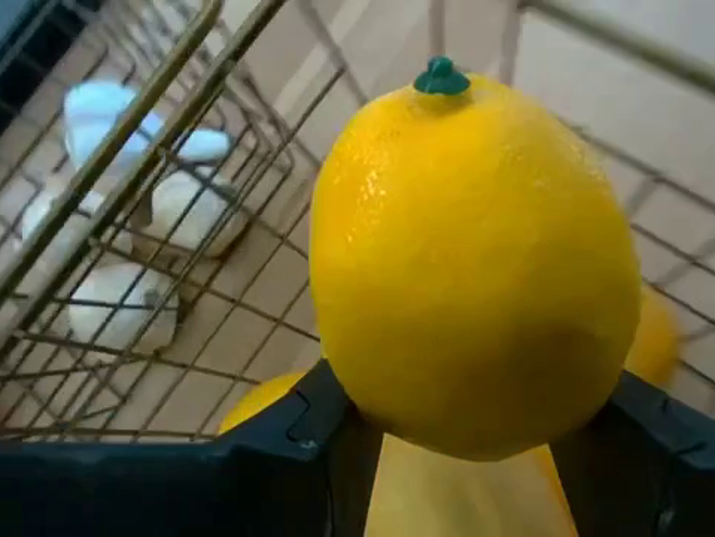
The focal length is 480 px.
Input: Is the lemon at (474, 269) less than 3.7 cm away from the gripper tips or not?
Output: No
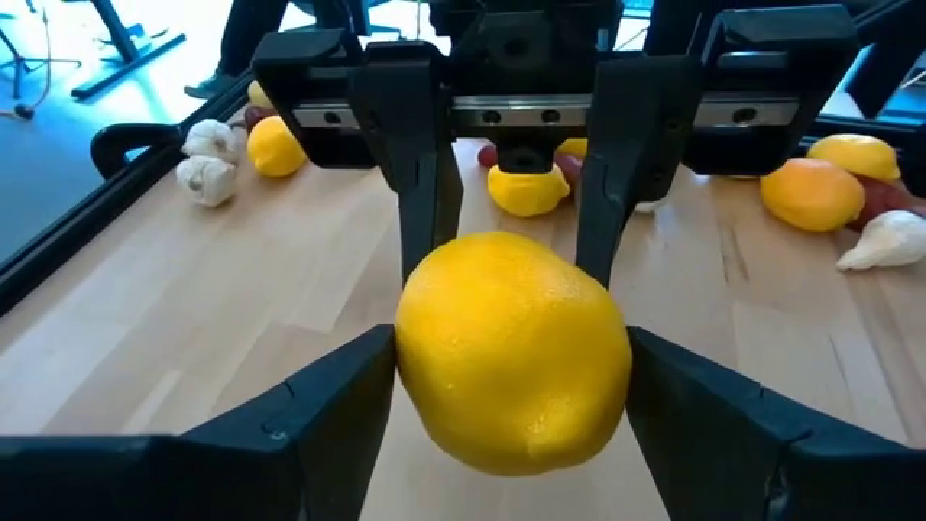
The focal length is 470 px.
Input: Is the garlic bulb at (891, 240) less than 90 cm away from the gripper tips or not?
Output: Yes
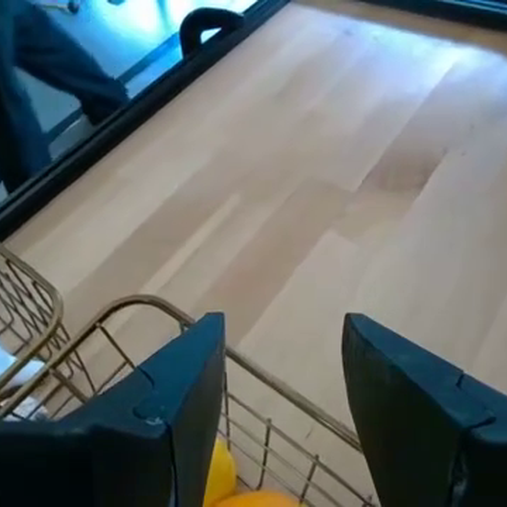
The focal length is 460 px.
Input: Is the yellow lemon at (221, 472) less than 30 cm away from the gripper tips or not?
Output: Yes
